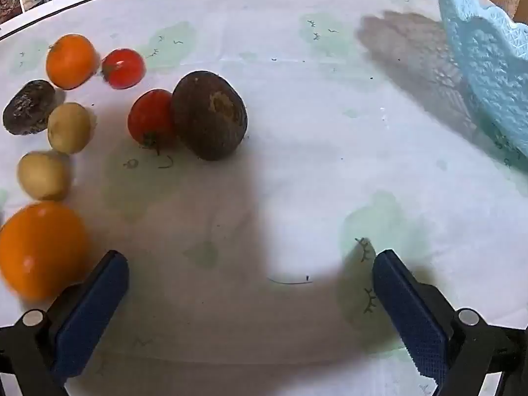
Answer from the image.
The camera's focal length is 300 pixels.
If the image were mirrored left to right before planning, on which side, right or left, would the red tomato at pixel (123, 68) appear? right
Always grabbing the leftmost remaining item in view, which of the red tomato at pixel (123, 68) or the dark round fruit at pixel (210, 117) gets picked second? the dark round fruit
